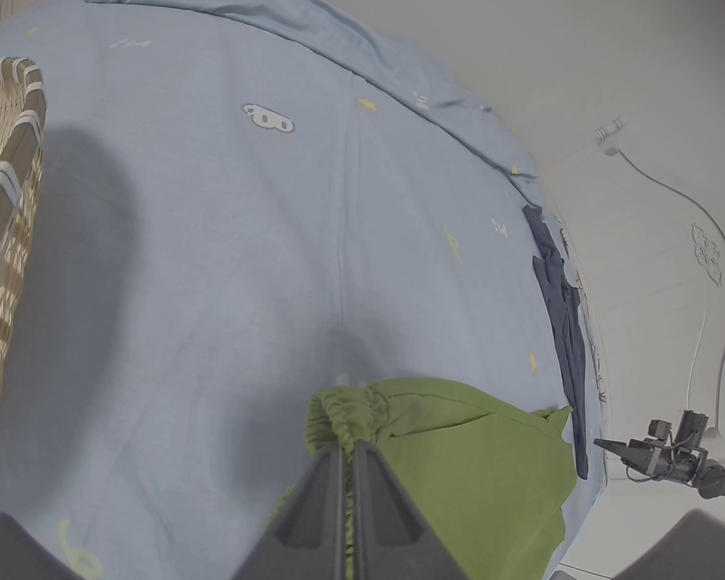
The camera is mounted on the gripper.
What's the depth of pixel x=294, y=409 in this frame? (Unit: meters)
0.126 meters.

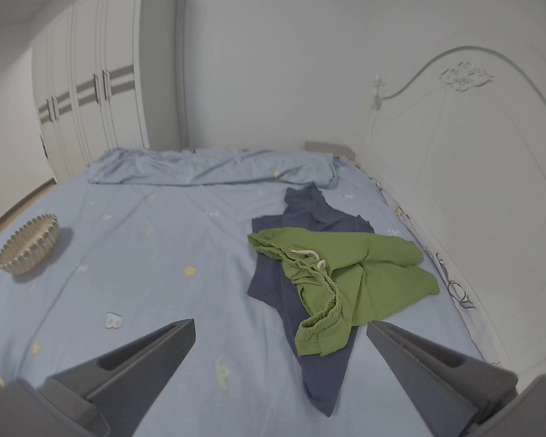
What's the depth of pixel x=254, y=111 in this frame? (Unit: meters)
1.540 meters.

